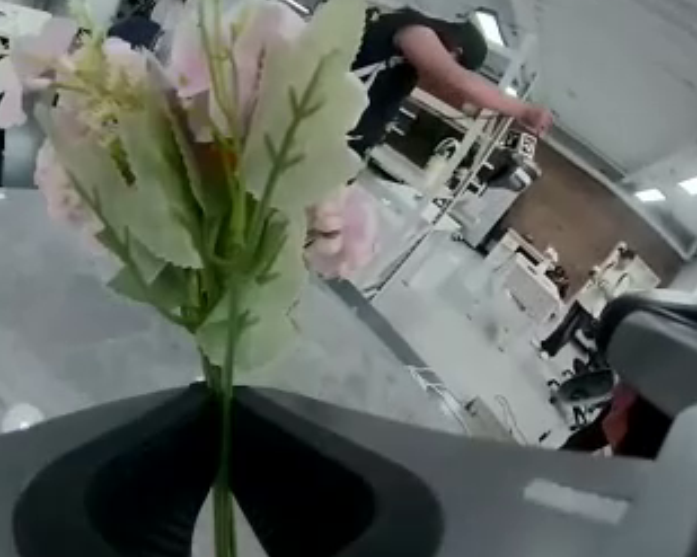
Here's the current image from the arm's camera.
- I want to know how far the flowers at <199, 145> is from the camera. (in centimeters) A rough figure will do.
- Maybe 8 centimeters.
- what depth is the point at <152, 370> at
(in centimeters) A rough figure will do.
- Approximately 22 centimeters.
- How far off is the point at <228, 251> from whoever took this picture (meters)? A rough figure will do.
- 0.09 meters from the camera.
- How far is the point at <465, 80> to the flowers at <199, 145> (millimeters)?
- Roughly 1072 millimeters in a straight line.
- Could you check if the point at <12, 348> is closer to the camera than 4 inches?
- no
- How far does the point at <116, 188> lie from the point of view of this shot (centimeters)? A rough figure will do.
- Depth: 8 centimeters.
